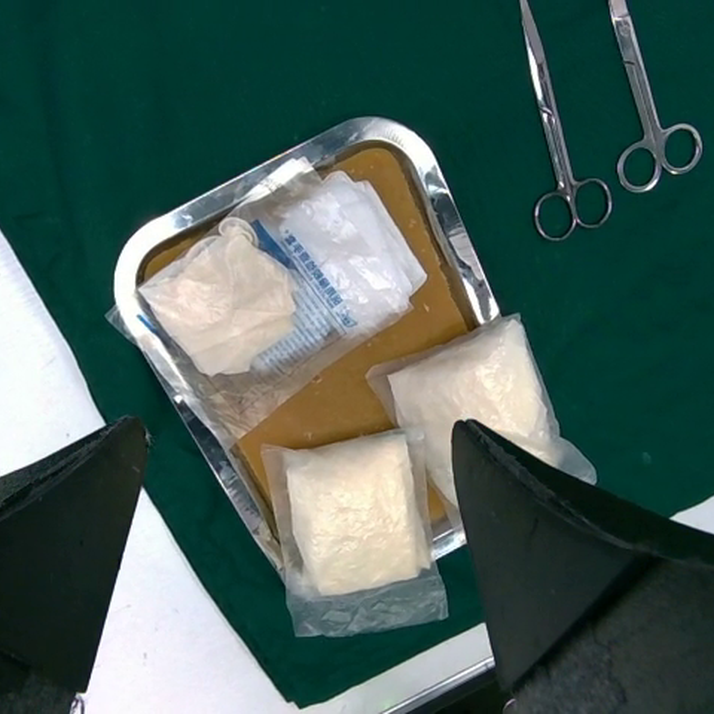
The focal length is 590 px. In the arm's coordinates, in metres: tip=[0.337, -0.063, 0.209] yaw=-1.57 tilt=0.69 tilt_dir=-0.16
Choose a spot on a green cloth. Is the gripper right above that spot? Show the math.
Green cloth: pixel (89, 115)
Going straight down, the gripper lands at: (275, 330)
Offset right in the image ~ -0.093 m
Offset up in the image ~ 0.111 m
Image right, in the arm's axes = (cos(yaw), sin(yaw)) = (cos(-1.57), sin(-1.57)) = (0.001, -1.000)
Image up, in the arm's axes = (-sin(yaw), cos(yaw)) = (1.000, 0.001)
Move = offset right * image right + offset up * image up = -0.093 * (0.001, -1.000) + 0.111 * (1.000, 0.001) = (0.111, 0.093) m
Target = tip + move = (0.337, -0.063) + (0.111, 0.093) = (0.448, 0.030) m
Distance to move = sqrt(0.111**2 + 0.093**2) = 0.145 m
Lined up (within 0.02 m)? 0.145 >= 0.02, so no
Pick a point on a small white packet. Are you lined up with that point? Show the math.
Small white packet: pixel (350, 505)
Going straight down, the gripper lands at: (275, 330)
Offset right in the image ~ 0.042 m
Offset up in the image ~ -0.104 m
Image right, in the arm's axes = (cos(yaw), sin(yaw)) = (cos(-1.57), sin(-1.57)) = (0.001, -1.000)
Image up, in the arm's axes = (-sin(yaw), cos(yaw)) = (1.000, 0.001)
Move = offset right * image right + offset up * image up = 0.042 * (0.001, -1.000) + (-0.104) * (1.000, 0.001) = (-0.104, -0.042) m
Target = tip + move = (0.337, -0.063) + (-0.104, -0.042) = (0.233, -0.105) m
Distance to move = sqrt((-0.104)**2 + (-0.042)**2) = 0.112 m
Lined up (within 0.02 m)? 0.112 >= 0.02, so no
